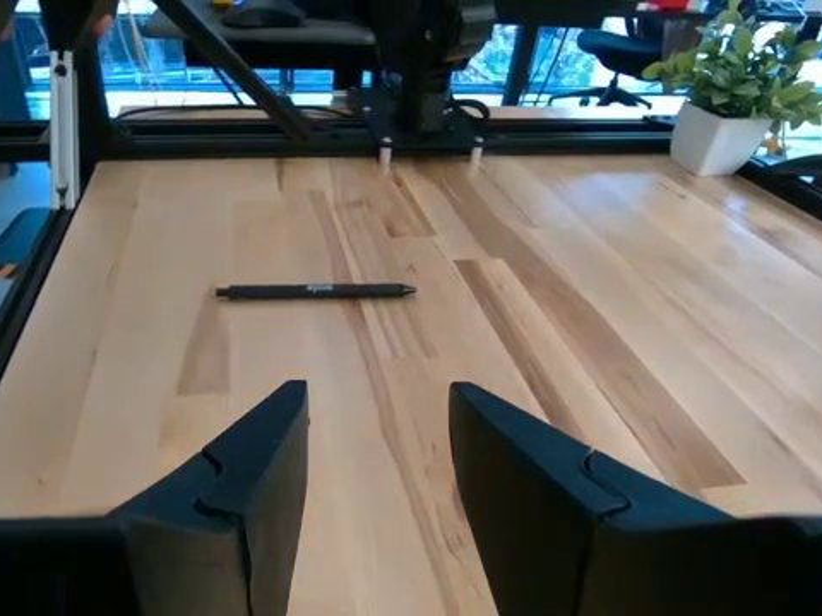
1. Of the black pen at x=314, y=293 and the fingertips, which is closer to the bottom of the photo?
the fingertips
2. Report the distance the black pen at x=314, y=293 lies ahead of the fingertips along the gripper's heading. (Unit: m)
0.287
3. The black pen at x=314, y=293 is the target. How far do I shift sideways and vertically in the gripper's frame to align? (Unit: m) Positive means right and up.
-0.025, -0.075
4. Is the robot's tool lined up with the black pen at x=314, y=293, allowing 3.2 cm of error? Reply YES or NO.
NO
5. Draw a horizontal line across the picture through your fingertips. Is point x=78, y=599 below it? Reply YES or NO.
YES
